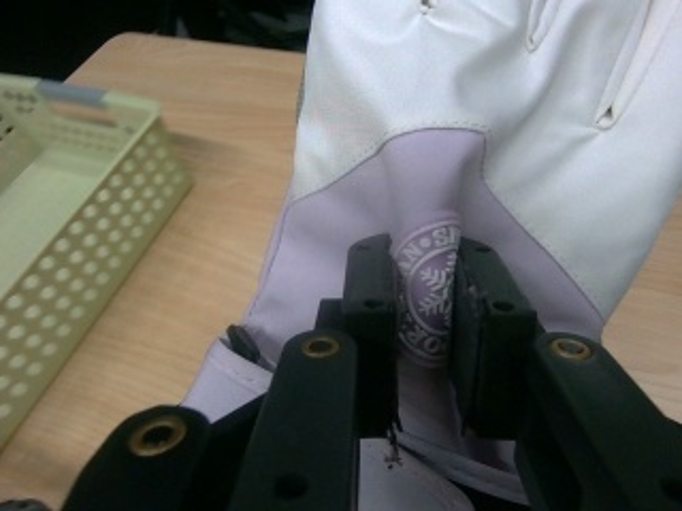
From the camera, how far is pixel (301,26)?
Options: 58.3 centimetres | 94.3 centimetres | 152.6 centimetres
152.6 centimetres
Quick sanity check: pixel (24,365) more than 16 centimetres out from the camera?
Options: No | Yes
Yes
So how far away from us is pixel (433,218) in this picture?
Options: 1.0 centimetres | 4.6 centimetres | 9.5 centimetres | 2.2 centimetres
9.5 centimetres
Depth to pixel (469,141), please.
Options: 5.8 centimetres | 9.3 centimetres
9.3 centimetres
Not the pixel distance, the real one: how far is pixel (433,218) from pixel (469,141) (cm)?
1.7 centimetres.
